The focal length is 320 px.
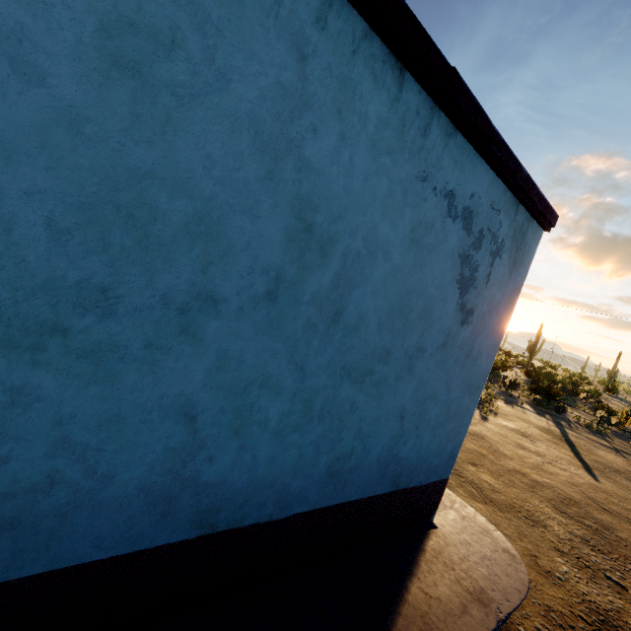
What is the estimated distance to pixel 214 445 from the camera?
7.77 feet

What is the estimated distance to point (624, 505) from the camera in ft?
27.8

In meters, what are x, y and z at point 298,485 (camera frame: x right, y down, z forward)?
(-0.16, 1.62, 3.01)

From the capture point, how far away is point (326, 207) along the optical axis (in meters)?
2.40

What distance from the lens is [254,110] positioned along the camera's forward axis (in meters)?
1.93

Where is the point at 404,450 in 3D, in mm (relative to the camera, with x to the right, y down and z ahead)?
(1122, 1692, 3967)

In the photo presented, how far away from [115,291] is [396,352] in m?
2.60

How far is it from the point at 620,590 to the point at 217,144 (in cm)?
814

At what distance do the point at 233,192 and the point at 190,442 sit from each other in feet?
5.70

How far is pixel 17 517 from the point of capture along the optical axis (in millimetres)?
1761

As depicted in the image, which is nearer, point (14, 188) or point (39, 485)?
point (14, 188)

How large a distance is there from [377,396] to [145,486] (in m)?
2.20

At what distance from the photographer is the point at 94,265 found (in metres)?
1.67

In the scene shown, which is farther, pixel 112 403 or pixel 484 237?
pixel 484 237

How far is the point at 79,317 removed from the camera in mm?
1691

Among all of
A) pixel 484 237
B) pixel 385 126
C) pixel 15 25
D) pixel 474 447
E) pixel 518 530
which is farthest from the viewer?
pixel 474 447

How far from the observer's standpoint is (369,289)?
288 cm

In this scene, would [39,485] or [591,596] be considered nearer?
[39,485]

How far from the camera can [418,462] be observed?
4.25 metres

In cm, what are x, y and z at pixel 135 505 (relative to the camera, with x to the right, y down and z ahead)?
(-122, 128, 213)

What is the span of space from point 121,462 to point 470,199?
3.92 metres

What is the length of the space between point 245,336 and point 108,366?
2.77ft

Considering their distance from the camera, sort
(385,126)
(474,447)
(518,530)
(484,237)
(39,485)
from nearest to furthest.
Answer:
(39,485) → (385,126) → (484,237) → (518,530) → (474,447)
